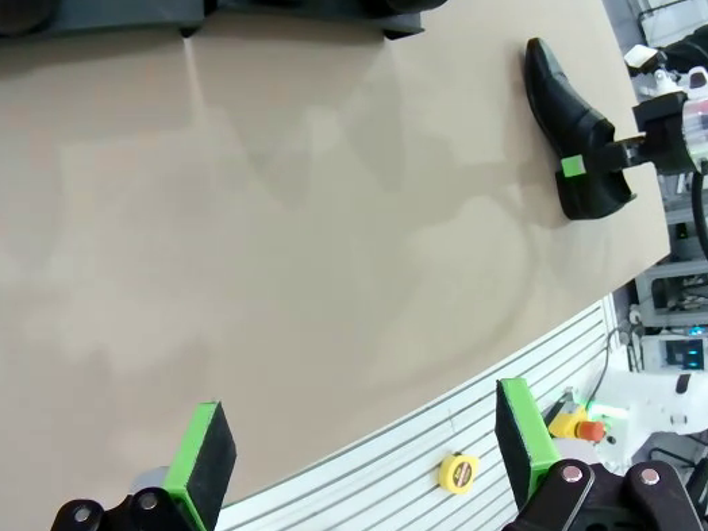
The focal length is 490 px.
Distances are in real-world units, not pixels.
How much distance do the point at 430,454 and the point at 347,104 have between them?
0.49 m

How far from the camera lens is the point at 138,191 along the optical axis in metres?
0.35

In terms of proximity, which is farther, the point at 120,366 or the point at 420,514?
the point at 420,514

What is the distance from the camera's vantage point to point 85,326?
0.32 metres

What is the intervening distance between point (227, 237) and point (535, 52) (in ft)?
1.69

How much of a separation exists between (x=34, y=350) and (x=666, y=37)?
4678 mm

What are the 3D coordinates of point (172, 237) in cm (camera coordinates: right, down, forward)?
(-14.2, -2.2, 36.6)

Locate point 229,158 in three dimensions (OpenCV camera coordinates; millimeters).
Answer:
(-105, -89, 397)

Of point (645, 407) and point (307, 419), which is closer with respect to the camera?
point (307, 419)

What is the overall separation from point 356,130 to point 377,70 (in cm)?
8.0

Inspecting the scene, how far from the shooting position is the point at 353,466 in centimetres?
59.6

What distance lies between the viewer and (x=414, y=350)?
48.7 centimetres

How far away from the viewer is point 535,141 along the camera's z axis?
0.64 m

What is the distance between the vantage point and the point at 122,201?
13.60 inches

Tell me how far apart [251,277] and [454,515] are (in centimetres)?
52.9

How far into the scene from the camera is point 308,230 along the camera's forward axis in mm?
433

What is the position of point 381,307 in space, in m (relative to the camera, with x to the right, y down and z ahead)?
(0.027, 0.040, 0.470)

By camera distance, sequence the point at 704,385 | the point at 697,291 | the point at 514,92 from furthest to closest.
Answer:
the point at 697,291 → the point at 704,385 → the point at 514,92

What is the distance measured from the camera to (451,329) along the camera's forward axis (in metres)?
0.52

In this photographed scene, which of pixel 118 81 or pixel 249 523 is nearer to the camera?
pixel 118 81

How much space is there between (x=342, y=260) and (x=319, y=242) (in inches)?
1.11

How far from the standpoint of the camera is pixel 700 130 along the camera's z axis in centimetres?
40.9

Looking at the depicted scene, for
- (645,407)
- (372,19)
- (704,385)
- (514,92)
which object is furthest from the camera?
(645,407)
